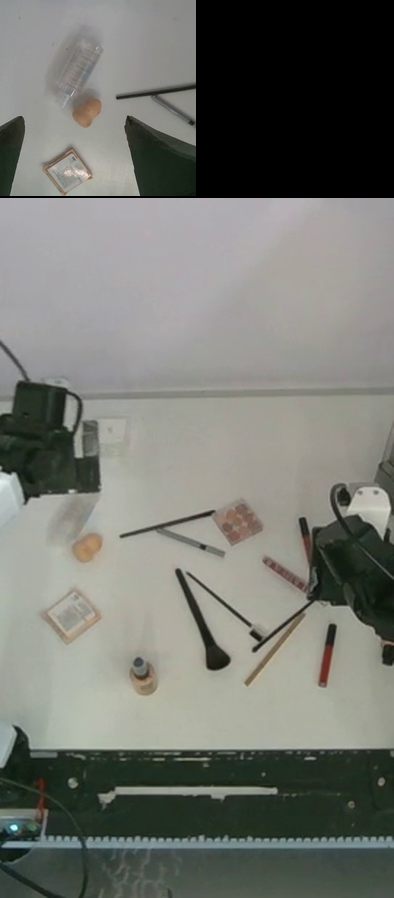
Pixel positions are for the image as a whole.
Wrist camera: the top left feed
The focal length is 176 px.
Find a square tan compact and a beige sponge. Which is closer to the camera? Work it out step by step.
Square tan compact: pixel (67, 170), depth: about 34.1 cm
Beige sponge: pixel (87, 112), depth: about 29.4 cm
Compare the depths: 29.4 < 34.1
Answer: beige sponge
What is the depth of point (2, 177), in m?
0.104
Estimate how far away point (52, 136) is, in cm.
33.3
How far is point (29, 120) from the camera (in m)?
0.327
